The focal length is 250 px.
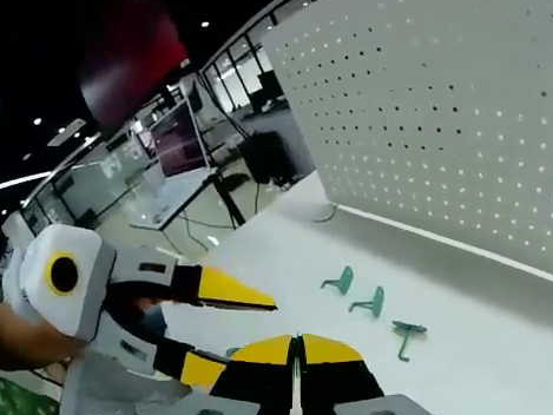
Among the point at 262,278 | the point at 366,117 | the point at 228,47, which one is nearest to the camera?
the point at 366,117

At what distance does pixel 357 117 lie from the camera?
32.1 cm

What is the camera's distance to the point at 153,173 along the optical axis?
362.9 centimetres

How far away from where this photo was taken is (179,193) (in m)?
0.734

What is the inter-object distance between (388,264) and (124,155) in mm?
6509

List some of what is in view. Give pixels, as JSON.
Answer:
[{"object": "white tabletop", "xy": [505, 364]}]

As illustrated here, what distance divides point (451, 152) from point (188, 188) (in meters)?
0.692

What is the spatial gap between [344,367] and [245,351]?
0.124 ft

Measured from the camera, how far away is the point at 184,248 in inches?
105.90

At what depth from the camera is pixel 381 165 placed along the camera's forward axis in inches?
13.44

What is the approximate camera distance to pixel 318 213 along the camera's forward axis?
0.521m

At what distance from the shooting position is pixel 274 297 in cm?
38.0

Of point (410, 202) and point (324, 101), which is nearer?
point (410, 202)

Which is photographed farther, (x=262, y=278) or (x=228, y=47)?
(x=228, y=47)

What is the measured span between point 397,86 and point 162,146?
85.8 cm

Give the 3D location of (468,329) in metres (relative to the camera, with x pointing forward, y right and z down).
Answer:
(0.193, 0.214, 0.136)

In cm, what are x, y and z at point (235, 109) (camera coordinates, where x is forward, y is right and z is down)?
(569.1, -103.0, -239.9)

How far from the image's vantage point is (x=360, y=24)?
0.219 metres
